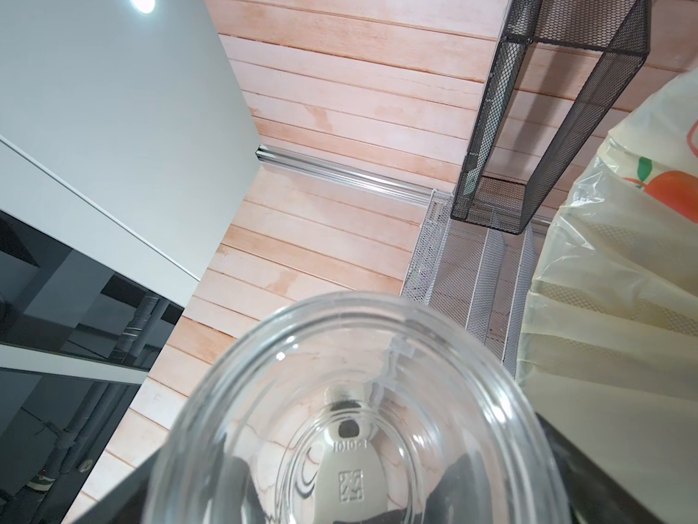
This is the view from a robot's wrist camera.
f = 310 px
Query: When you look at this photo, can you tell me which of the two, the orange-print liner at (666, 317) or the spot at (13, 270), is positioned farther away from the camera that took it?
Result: spot at (13, 270)
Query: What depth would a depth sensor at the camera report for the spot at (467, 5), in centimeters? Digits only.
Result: 43.5
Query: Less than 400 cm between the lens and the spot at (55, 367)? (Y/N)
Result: Y
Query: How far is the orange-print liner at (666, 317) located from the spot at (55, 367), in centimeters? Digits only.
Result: 231.7
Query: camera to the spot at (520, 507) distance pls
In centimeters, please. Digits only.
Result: 7.2
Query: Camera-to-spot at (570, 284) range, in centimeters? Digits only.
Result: 29.5
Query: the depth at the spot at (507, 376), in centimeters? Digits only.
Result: 7.8
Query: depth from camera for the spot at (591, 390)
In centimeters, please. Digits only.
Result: 26.3
